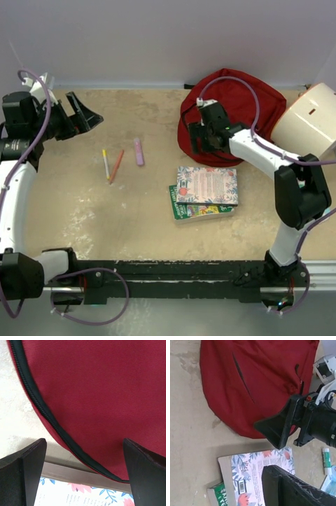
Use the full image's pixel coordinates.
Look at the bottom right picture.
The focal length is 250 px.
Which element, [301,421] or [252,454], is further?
[252,454]

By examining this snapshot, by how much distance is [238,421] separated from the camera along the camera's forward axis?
527 mm

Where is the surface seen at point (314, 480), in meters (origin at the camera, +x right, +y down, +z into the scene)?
(0.172, 0.167, 0.763)

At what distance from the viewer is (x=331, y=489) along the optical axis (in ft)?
2.67

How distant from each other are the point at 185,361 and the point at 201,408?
102 mm

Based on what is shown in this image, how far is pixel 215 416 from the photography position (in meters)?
0.54

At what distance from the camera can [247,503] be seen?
492mm

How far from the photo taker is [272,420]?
467mm

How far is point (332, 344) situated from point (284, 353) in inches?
14.54

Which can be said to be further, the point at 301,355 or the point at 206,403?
the point at 301,355

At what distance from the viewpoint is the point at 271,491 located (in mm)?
140

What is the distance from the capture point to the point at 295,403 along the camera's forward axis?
41.8 centimetres

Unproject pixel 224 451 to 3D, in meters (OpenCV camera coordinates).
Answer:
(-0.062, 0.060, 0.537)

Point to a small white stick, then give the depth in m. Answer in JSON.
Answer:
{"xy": [326, 460], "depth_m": 0.812}

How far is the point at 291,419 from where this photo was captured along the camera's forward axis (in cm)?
43.1

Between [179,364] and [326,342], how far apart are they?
0.66 meters

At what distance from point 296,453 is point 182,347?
418mm

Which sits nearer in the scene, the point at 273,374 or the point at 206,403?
the point at 206,403
